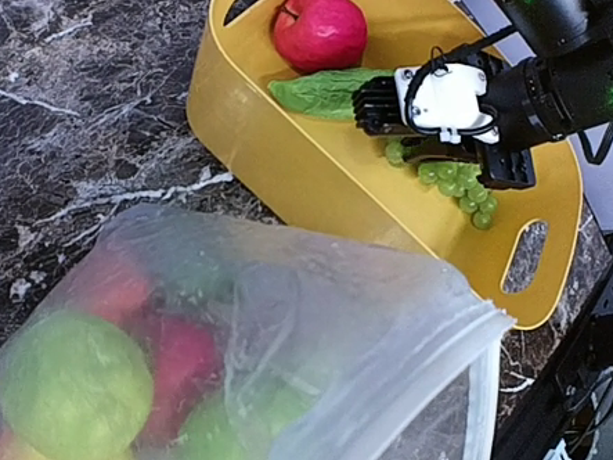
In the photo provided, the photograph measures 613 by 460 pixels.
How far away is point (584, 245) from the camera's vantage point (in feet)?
1.80

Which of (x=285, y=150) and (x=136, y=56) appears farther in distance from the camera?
(x=136, y=56)

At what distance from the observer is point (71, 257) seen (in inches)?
11.20

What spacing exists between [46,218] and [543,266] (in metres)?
0.37

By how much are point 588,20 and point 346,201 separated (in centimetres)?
17.5

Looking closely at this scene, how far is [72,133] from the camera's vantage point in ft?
1.00

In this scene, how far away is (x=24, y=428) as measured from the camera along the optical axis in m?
0.17

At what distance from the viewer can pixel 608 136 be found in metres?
0.27

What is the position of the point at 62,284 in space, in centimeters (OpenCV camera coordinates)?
(-15.2, 3.4, 26.9)

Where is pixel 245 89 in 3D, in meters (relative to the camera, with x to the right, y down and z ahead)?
(-0.032, -0.075, 0.245)

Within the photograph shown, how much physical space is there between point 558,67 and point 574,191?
0.15 m

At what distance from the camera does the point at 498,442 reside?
1.323ft

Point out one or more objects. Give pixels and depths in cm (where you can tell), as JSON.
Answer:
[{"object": "yellow basket", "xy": [269, 151], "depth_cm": 28.0}, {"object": "zip-top bag", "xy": [379, 326]}]

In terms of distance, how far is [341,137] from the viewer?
405 millimetres

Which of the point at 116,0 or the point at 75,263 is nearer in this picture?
the point at 75,263

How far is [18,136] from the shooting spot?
28.7 centimetres

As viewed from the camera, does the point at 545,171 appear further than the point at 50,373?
Yes

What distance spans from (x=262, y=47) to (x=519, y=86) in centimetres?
21.6
